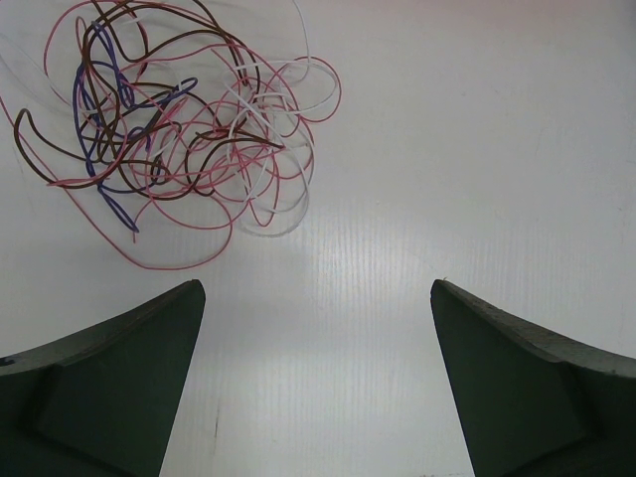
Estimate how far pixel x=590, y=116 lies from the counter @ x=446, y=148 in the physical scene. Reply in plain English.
The distance is about 14.5 cm.
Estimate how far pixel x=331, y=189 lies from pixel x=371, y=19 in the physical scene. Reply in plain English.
The distance is about 13.6 cm.
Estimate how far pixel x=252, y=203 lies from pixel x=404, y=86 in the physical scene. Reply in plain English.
The distance is about 15.0 cm.
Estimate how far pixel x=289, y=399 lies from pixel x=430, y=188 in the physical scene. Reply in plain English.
The distance is about 19.4 cm.
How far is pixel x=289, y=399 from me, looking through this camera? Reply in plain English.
28.4 cm.
